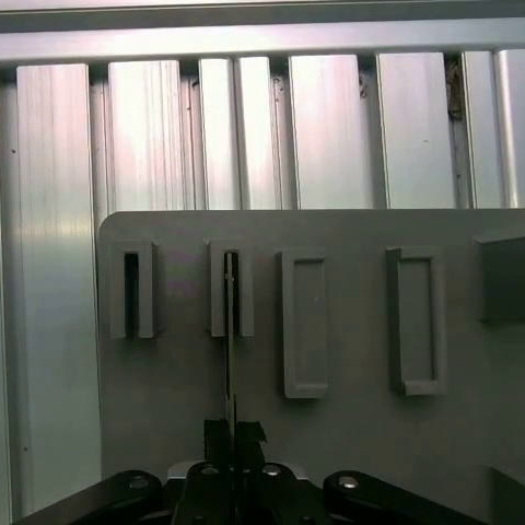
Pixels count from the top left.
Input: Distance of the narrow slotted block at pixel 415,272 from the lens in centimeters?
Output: 17.2
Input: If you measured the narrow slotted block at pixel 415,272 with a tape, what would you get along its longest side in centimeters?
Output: 5.7
